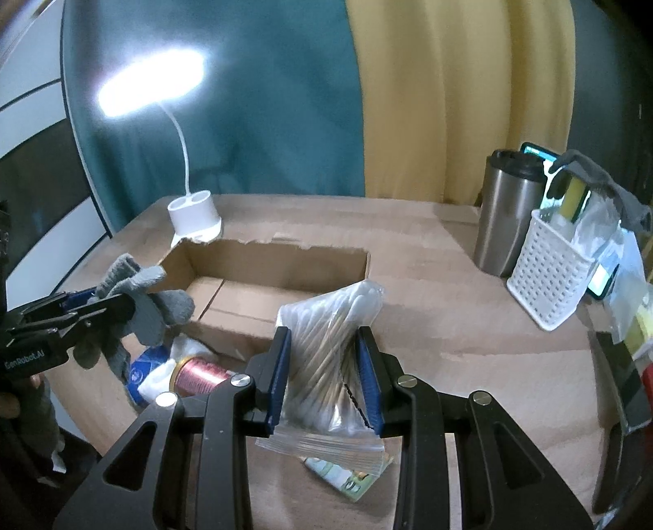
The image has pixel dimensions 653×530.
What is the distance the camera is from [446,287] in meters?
0.301

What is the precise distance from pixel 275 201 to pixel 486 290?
0.445 meters

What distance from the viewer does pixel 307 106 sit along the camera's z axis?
1.316ft

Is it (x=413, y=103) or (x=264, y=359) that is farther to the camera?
(x=413, y=103)

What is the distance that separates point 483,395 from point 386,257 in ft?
0.989

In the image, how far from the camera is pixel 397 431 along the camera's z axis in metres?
0.064

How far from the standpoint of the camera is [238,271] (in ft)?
1.060

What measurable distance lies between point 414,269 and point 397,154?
0.761ft

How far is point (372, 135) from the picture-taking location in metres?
0.414

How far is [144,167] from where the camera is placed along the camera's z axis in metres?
0.556

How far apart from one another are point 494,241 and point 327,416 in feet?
0.988

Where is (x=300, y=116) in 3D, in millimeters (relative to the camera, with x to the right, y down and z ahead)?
(-48, -282, 418)

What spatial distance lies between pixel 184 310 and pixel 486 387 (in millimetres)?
277

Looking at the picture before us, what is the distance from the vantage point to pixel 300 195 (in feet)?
1.796

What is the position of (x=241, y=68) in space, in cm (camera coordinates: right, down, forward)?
(-16.0, -37.9, 35.5)

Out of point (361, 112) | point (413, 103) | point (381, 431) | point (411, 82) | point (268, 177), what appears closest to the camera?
point (381, 431)

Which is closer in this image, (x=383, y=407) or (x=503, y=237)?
(x=383, y=407)

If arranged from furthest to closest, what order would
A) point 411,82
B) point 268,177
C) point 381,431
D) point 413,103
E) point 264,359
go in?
point 268,177
point 413,103
point 411,82
point 264,359
point 381,431

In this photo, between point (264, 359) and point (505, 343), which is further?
point (505, 343)

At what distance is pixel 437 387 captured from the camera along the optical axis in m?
0.203

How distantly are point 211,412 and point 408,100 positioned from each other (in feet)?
1.511

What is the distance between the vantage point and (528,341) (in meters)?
0.216

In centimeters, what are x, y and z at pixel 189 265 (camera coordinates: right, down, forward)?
(-19.9, 0.1, 32.8)
